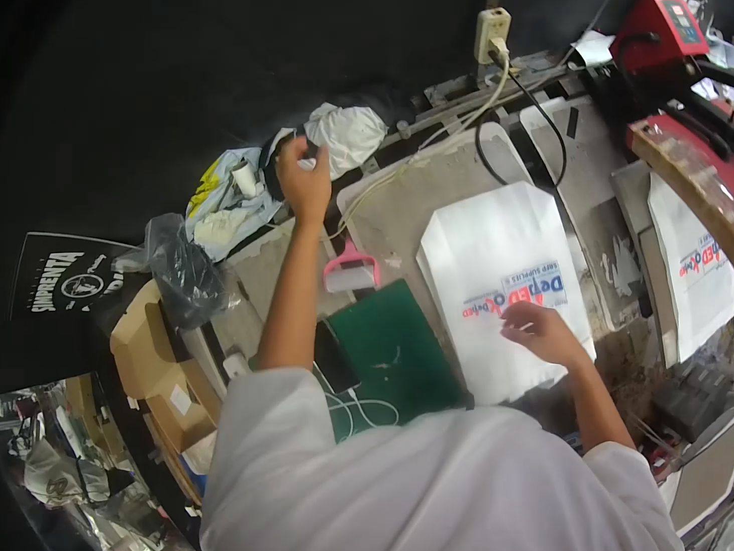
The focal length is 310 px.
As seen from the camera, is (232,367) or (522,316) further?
(232,367)

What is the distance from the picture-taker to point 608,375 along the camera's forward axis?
109.5cm

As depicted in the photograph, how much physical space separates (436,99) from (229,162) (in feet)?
1.562

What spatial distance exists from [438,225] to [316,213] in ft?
0.869

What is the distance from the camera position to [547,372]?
0.550m

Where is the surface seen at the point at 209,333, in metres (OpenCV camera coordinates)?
(-0.427, 0.153, 0.753)

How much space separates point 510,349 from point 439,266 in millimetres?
228

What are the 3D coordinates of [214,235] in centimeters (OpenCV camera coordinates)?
(-34.1, -8.9, 63.1)

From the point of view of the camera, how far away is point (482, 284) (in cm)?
58.5

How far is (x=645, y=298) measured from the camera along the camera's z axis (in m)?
0.510

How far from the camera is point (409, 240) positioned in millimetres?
630

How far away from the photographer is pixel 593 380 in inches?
12.85

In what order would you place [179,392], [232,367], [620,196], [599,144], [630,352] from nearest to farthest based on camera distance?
[620,196], [599,144], [232,367], [179,392], [630,352]

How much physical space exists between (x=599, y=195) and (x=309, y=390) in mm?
684

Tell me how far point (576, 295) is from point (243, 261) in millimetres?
755

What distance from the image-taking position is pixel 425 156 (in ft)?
1.991

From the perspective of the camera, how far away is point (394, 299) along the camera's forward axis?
2.131 feet

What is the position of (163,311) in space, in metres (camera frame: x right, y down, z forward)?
(-0.605, 0.104, 0.772)

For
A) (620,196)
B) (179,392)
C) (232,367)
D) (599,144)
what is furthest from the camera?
(179,392)

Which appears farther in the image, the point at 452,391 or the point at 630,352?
the point at 630,352

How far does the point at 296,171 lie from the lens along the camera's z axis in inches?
16.94

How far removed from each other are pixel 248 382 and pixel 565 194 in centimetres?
67.7

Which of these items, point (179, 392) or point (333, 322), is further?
point (179, 392)
